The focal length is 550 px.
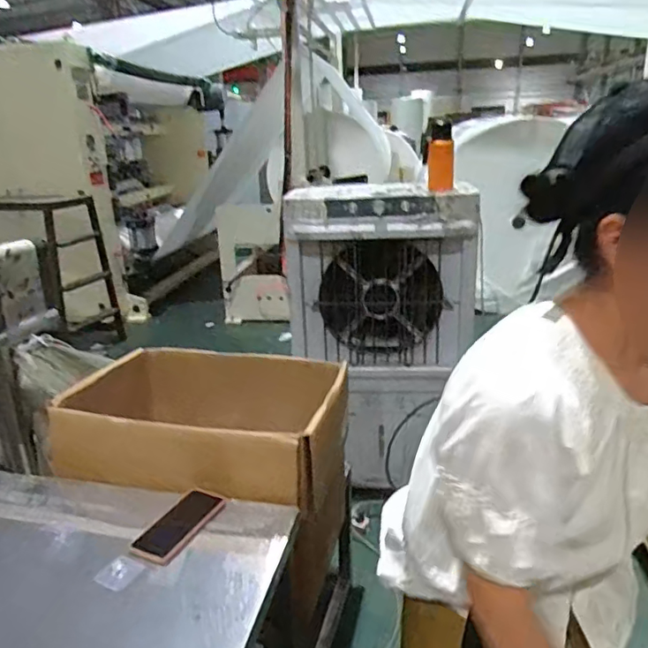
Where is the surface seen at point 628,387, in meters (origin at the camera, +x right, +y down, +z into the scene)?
(0.339, 0.070, 0.610)

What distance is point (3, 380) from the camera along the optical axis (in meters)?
1.611

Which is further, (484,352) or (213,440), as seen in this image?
(213,440)

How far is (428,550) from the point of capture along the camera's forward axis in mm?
717

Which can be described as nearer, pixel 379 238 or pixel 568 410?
pixel 568 410

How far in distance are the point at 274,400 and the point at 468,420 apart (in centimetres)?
89.0

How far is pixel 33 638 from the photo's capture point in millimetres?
743

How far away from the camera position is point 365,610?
5.247ft

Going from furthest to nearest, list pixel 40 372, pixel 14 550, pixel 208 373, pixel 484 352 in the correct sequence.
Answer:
1. pixel 40 372
2. pixel 208 373
3. pixel 14 550
4. pixel 484 352

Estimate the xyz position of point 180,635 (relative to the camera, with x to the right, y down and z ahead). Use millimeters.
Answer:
(-190, 412, 724)

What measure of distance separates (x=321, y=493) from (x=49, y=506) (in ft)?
1.632

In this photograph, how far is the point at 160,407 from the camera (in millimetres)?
1319

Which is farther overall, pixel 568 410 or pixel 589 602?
pixel 589 602

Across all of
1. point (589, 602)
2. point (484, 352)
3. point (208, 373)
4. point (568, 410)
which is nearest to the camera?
point (568, 410)

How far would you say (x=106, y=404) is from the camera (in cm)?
123.8

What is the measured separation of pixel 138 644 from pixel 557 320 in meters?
0.669

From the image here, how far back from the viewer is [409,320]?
195.1cm

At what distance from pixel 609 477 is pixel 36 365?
1.564 metres

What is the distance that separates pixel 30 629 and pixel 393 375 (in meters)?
1.392

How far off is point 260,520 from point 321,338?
3.659 ft

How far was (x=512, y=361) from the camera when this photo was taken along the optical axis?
1.916ft

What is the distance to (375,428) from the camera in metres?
1.995

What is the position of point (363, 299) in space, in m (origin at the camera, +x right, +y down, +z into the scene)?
(0.139, -0.086, 1.940)
